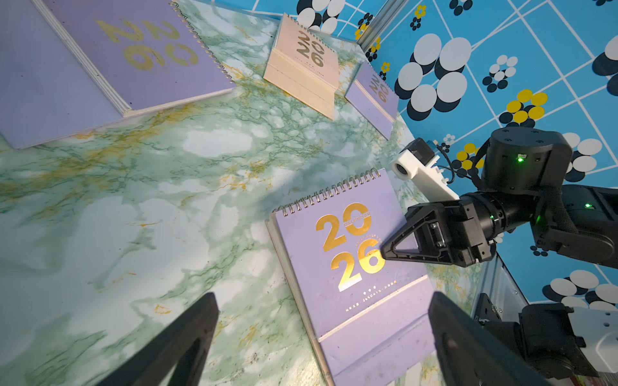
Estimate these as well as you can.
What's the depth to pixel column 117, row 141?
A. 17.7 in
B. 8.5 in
B. 8.5 in
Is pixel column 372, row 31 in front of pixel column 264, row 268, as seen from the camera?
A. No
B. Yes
A. No
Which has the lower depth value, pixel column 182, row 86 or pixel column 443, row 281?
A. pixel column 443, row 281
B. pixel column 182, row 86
B. pixel column 182, row 86
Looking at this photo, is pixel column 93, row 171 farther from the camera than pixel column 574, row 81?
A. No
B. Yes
A. No
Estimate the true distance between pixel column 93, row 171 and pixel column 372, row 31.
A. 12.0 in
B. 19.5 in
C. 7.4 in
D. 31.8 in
D. 31.8 in
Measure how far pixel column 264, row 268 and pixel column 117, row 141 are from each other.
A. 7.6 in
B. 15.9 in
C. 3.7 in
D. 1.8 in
A. 7.6 in
